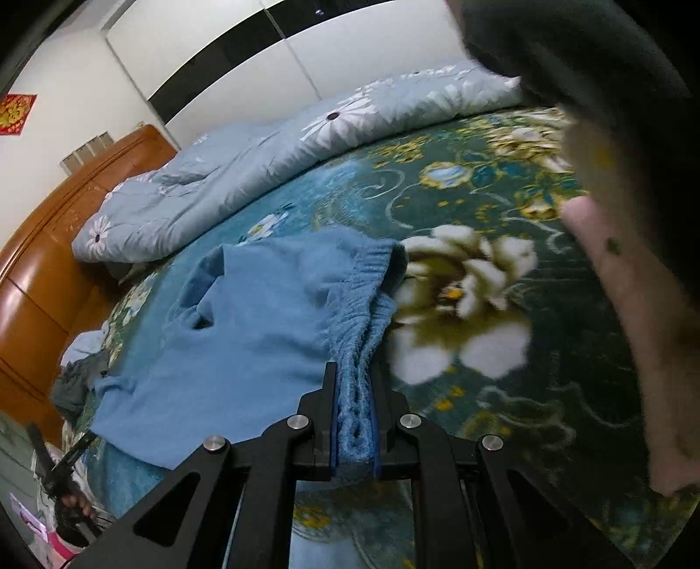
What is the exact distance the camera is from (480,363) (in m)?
0.157

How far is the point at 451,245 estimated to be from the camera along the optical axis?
0.232 metres

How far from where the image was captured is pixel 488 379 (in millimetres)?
148

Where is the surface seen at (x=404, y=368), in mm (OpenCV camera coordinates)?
(39, 47, 182)

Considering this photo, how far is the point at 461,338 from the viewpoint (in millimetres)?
175

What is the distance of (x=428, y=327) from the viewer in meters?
0.192

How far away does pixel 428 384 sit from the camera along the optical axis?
0.166 meters

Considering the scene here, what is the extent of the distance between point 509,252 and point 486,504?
8.00 inches

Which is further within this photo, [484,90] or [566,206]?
[484,90]

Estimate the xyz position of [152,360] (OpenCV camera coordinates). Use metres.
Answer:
(-0.339, 0.102, 0.363)

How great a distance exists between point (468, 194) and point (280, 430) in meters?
0.295

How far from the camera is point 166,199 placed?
2.466ft

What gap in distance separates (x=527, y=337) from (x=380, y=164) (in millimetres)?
367

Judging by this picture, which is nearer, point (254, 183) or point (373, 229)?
point (373, 229)

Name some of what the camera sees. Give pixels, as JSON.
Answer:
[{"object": "dark sleeve", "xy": [590, 52]}]

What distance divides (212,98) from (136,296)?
1446mm

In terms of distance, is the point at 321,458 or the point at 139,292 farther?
the point at 139,292

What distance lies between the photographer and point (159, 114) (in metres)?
1.218
